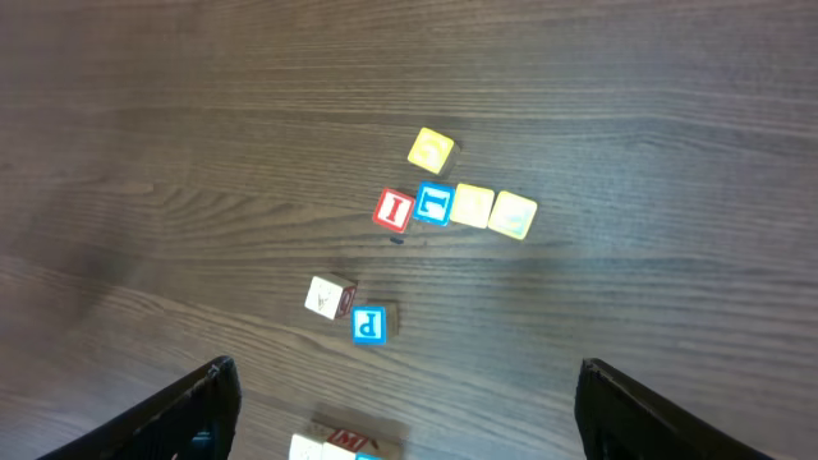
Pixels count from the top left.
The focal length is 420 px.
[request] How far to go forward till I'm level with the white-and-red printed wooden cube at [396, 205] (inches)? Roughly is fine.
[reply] 10
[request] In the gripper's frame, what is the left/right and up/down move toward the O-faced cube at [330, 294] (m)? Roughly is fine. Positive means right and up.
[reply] [-0.07, -0.13]
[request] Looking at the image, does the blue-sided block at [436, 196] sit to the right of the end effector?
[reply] yes
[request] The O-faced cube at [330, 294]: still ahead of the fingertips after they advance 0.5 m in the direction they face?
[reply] no
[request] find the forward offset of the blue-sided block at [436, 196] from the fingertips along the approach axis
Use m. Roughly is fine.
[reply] 0.24
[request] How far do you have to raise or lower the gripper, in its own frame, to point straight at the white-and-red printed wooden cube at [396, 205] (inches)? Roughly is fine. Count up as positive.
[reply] -2
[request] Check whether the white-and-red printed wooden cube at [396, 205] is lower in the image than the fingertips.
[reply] no
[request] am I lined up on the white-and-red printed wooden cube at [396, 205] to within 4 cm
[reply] no
